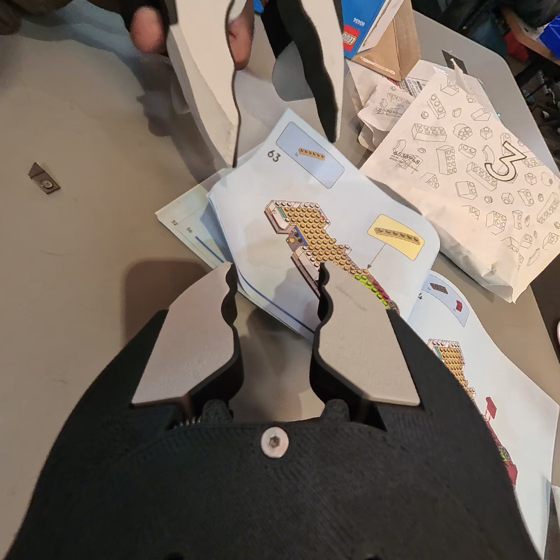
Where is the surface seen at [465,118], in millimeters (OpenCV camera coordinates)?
(171, -150, 217)

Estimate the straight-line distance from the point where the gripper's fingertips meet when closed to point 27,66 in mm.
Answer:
222

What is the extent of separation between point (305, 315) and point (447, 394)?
93mm

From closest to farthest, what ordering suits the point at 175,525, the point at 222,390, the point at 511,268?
1. the point at 175,525
2. the point at 222,390
3. the point at 511,268

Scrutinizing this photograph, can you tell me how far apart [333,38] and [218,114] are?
0.306 ft

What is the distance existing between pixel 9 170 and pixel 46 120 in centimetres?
4.4

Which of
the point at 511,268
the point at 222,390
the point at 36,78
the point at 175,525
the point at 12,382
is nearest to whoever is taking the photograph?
the point at 175,525

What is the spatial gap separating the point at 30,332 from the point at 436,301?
26.1cm

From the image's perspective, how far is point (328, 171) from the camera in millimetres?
212

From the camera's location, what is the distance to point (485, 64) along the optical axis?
433 mm

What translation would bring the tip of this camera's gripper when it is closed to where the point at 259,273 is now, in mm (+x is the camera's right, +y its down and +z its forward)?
(-13, 4, 14)

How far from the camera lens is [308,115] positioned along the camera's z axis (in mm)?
239

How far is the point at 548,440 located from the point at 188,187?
36.3 centimetres

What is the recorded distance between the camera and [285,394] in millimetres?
150

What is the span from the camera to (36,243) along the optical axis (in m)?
0.132

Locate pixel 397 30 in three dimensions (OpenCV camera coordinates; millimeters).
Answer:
(173, -367, 345)

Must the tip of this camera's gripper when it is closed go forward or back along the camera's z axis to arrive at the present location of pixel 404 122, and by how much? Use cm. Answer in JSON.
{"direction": "forward", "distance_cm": 7.5}

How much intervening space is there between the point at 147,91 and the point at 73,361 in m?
0.203

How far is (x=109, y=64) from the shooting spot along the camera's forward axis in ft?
0.601

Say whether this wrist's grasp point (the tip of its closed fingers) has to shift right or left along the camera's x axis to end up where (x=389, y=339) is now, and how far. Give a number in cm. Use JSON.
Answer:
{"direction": "right", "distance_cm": 3.8}

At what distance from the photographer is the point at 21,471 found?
104mm

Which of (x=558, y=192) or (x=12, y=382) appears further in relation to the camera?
(x=558, y=192)

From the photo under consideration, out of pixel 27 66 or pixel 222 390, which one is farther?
pixel 27 66

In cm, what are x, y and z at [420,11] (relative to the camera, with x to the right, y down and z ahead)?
(92.7, -177.6, 155.4)

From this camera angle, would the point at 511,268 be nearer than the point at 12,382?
No

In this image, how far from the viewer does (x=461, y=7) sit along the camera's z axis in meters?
1.341

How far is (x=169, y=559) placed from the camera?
0.121 ft
